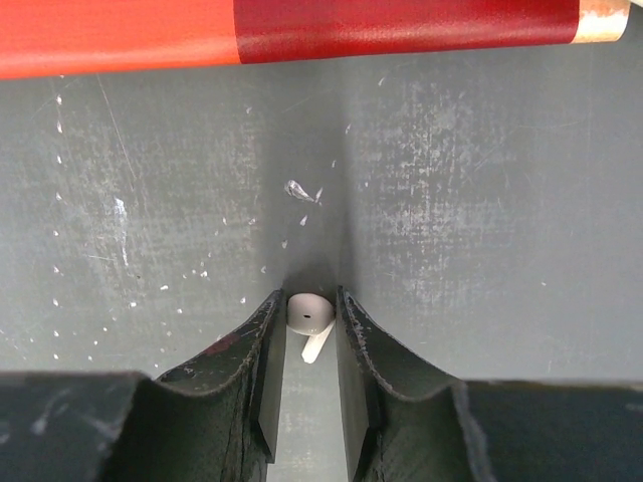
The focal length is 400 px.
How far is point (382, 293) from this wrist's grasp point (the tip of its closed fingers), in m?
0.027

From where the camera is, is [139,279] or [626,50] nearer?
[626,50]

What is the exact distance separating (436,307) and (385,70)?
88 mm

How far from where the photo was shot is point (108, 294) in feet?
0.501

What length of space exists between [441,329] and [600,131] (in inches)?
3.47

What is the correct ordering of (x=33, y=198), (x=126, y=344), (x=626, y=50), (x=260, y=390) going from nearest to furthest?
1. (x=260, y=390)
2. (x=626, y=50)
3. (x=33, y=198)
4. (x=126, y=344)

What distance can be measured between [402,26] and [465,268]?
85 mm

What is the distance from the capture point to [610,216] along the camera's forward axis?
0.451ft

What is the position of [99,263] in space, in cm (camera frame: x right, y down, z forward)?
(-8.4, 0.7, 14.8)

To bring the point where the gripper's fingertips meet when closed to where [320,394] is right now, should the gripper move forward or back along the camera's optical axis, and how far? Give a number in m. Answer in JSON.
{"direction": "forward", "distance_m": 0.021}

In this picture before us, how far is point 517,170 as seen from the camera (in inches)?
5.18

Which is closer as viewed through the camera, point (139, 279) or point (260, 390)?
point (260, 390)

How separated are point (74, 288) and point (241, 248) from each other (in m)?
0.069

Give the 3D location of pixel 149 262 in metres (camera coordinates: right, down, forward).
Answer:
(-0.065, 0.007, 0.147)

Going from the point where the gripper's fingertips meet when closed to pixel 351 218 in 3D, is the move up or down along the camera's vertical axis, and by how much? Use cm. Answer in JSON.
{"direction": "up", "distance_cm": 2.9}

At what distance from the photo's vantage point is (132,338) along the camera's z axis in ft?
0.527

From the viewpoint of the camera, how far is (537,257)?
14.4cm

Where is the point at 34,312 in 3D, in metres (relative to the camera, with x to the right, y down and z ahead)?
(-0.115, 0.028, 0.157)

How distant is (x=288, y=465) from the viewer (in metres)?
0.187

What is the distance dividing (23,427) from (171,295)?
126 mm

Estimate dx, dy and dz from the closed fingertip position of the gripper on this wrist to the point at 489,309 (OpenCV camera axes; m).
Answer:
(0.069, 0.005, 0.004)

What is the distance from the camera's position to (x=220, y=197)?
5.39 inches

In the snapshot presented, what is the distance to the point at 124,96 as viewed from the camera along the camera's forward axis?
125mm

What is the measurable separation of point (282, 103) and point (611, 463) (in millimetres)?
118

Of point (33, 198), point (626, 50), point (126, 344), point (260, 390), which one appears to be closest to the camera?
point (260, 390)

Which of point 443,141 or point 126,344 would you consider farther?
point 126,344

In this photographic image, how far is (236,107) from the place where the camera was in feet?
0.412
